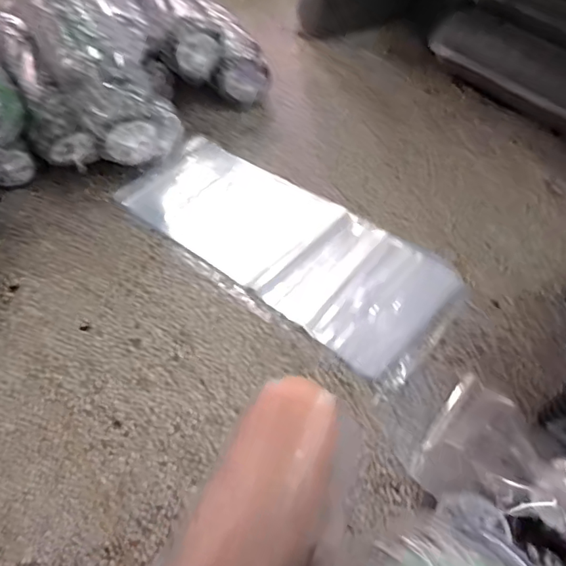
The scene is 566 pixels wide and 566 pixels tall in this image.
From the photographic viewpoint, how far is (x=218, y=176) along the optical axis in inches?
56.93

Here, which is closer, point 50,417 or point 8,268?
point 50,417

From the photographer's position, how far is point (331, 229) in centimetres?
127.5

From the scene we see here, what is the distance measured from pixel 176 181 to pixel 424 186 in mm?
680

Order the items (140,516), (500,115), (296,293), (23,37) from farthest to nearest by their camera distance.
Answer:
(500,115), (23,37), (296,293), (140,516)

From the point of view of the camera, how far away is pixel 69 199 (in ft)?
4.55

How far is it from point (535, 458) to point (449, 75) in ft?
4.30

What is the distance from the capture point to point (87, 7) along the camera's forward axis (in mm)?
1246

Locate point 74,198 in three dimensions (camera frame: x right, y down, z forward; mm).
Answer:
(-552, -224, 1386)

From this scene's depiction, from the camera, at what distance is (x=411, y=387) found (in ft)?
3.34

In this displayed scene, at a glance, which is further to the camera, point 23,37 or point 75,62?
point 23,37

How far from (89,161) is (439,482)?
110.3 centimetres

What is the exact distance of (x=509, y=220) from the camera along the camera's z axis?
1329 mm

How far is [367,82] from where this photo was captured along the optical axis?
1.75 meters

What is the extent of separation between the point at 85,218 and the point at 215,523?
3.405 ft

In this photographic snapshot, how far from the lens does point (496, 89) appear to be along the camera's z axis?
5.255 ft

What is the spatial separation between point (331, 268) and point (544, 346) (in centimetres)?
47.5

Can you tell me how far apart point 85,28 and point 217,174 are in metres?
0.47

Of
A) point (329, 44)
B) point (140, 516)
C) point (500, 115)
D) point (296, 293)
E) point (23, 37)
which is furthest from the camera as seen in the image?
point (329, 44)

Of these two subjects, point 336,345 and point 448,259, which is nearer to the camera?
point 336,345

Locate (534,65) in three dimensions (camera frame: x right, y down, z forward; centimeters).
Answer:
(71.8, -62.2, 149.4)

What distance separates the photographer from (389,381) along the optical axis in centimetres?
103.2

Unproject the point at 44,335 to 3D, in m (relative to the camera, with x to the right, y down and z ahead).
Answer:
(-0.507, 0.112, 1.111)
